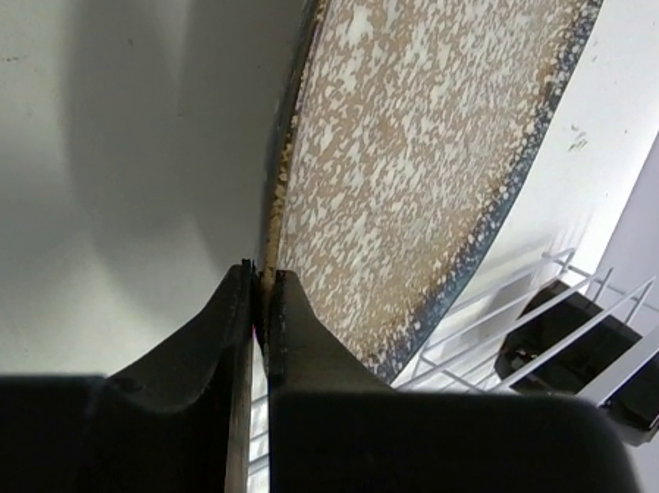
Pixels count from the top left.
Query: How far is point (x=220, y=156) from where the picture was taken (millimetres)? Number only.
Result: 199
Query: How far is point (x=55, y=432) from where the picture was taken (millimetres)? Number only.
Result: 32
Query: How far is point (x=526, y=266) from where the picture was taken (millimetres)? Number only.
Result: 484
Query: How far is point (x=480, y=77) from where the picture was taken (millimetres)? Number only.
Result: 221
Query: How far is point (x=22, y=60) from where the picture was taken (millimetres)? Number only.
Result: 137
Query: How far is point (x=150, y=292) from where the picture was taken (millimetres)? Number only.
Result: 210
